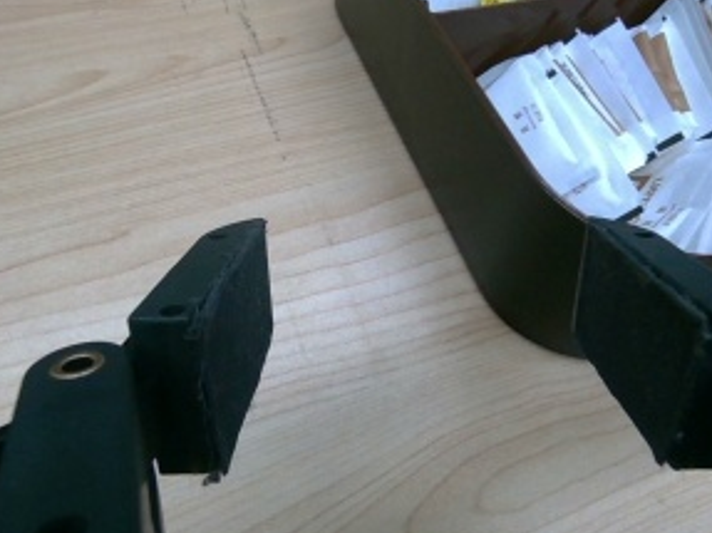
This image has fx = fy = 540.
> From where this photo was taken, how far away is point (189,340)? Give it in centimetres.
Approximately 7.4 cm.
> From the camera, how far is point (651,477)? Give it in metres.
Approximately 0.156 m.
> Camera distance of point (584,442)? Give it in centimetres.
Approximately 16.1 cm.
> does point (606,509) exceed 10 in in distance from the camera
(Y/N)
N.
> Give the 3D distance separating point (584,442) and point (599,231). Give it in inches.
Approximately 3.6 in.
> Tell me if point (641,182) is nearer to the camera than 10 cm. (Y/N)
N.
